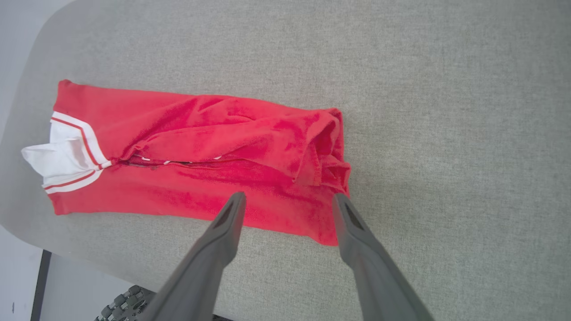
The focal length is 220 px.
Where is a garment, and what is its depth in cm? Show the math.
Position in the image: (201, 133)
Opposite edges: (179, 216), (193, 95)
Size in the image = sqrt((193 - 179)^2 + (216 - 95)^2) = 122 px
Physical size ≈ 12.8 cm
Depth = focal length * physical size / size in the image = 220 * 12.8 / 122 = 23.1 cm
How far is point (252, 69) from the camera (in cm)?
23.9
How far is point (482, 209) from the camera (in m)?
0.165
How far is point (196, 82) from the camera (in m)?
0.258
